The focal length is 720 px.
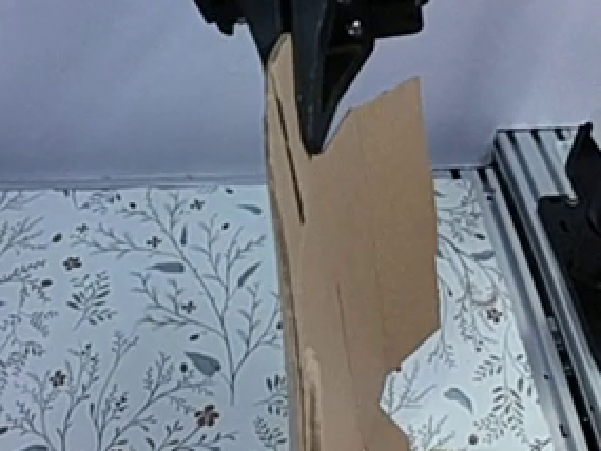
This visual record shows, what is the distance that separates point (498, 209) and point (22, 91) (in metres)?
0.506

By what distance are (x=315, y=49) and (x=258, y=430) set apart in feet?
1.150

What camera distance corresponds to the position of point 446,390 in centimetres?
54.5

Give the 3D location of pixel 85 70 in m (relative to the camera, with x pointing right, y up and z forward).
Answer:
(-0.218, 0.153, 0.693)

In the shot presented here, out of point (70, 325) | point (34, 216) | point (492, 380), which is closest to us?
point (492, 380)

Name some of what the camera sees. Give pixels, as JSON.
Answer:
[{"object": "paper box", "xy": [344, 258]}]

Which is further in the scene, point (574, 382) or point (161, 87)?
point (161, 87)

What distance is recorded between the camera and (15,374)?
552 millimetres

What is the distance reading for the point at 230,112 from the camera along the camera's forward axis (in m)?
0.740

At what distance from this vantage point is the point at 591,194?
53.2cm

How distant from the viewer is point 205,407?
21.13 inches

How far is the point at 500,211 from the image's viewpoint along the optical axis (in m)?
0.700

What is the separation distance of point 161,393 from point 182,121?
30.9 cm

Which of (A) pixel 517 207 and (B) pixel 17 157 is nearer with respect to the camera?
(A) pixel 517 207

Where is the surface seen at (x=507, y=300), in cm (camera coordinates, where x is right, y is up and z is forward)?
(17.9, -6.7, 60.9)

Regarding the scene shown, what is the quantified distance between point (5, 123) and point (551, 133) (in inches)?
23.93

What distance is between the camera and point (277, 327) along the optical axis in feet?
1.948

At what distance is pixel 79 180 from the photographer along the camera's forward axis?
778 mm
